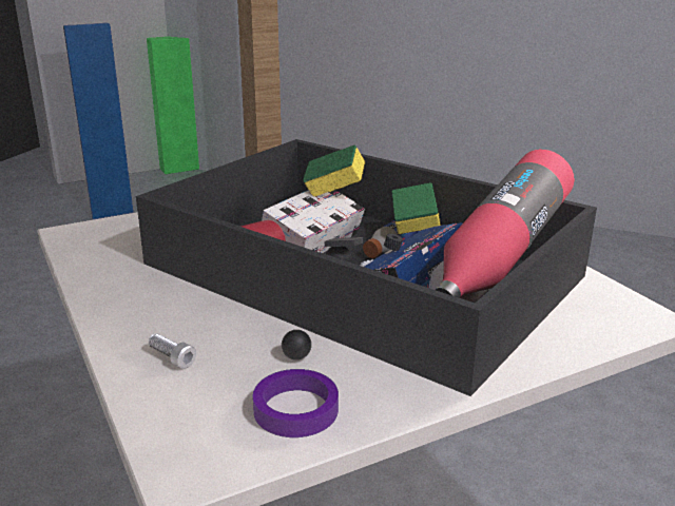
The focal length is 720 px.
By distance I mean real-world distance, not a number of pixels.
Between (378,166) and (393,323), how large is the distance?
18.98 inches

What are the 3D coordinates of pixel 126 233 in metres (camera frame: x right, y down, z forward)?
(-0.383, -0.035, 1.312)

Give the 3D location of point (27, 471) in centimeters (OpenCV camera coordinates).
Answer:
(-81.9, 57.9, 191.6)

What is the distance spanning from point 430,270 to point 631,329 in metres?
0.292

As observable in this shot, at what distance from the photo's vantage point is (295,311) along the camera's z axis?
1.014m

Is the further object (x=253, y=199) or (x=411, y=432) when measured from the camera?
(x=253, y=199)

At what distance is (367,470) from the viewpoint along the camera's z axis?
192.7cm

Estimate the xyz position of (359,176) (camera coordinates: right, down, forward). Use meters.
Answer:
(0.037, -0.130, 1.229)

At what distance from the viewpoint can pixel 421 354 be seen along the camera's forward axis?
0.902 meters

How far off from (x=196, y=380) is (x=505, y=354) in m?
0.398

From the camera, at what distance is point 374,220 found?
136.5cm

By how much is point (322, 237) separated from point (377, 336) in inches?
12.09

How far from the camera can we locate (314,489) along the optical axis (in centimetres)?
186.3

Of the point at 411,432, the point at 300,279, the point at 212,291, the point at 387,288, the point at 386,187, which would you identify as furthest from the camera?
the point at 386,187

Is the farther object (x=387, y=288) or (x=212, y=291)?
(x=212, y=291)

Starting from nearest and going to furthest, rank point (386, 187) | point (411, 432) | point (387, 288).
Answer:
point (411, 432)
point (387, 288)
point (386, 187)

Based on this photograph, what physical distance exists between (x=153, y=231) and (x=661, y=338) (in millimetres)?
771

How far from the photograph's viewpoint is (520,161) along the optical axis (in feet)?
3.507

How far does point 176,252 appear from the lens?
1.134 m

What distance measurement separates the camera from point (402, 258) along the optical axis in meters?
1.024

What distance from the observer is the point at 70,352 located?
243.0 cm

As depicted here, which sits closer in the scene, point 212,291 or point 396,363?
point 396,363

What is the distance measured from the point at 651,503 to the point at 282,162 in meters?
1.280
